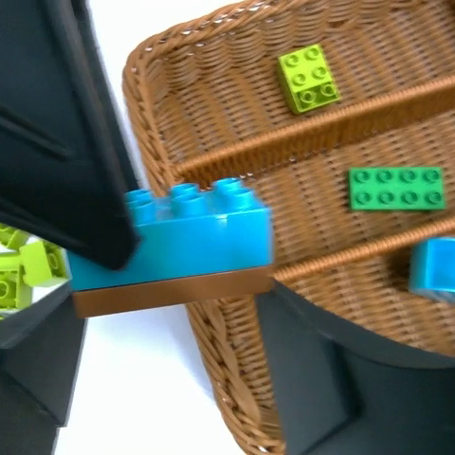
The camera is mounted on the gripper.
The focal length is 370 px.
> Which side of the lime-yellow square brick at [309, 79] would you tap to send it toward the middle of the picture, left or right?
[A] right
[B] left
A
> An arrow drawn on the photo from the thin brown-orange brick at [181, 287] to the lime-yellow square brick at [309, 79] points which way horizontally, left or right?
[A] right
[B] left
A
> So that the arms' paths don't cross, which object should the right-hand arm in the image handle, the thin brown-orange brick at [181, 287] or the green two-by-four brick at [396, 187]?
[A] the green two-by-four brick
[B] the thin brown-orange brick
A
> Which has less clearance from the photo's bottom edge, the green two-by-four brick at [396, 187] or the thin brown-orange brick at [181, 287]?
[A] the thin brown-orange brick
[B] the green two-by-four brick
A
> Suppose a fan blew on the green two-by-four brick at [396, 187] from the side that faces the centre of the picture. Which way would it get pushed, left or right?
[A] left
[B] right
B
